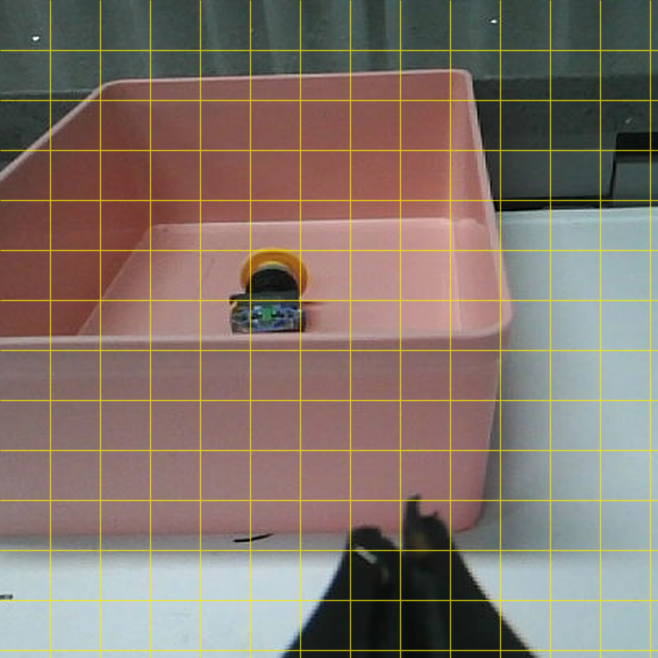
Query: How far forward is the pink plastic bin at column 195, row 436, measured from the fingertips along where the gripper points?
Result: The forward offset of the pink plastic bin at column 195, row 436 from the gripper's fingertips along the approach axis is 16.2 centimetres.
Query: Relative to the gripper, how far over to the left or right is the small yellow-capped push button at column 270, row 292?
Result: The left/right gap between the gripper fingers and the small yellow-capped push button at column 270, row 292 measures 6.8 centimetres to the left.
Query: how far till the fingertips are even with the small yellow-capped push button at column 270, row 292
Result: Moving straight along its axis, the tool tip reaches the level of the small yellow-capped push button at column 270, row 292 after 31.7 centimetres.
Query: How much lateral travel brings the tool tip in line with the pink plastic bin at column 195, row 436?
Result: Taken left-right from the claw, the pink plastic bin at column 195, row 436 is located 7.3 centimetres to the left.
